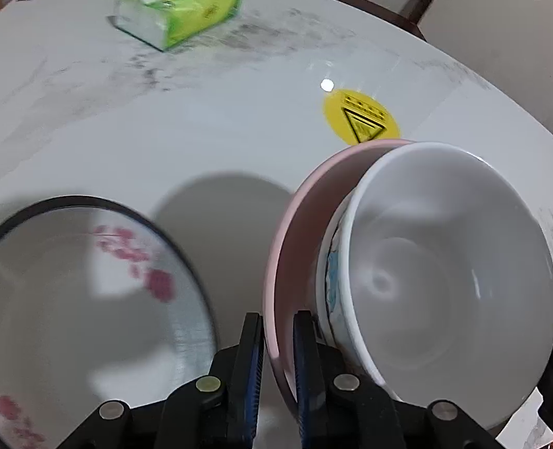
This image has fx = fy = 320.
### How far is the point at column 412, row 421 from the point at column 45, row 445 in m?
approx 0.210 metres

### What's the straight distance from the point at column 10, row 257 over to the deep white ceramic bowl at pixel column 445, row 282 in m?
About 0.269 metres apart.

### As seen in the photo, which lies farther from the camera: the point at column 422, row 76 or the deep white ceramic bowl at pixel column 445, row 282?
It would be the point at column 422, row 76.

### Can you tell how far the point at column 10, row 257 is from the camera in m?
It's about 0.156 metres away.

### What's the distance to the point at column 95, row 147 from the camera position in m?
Its depth is about 0.242 metres.

